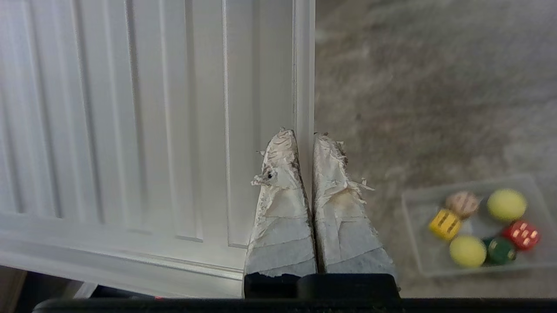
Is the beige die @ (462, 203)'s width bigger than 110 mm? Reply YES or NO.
NO
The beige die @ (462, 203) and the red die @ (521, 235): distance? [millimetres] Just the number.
122
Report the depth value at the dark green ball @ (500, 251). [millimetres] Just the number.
584
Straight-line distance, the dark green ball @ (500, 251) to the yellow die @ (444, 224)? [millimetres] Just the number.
115
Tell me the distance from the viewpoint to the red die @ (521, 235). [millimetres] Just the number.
587
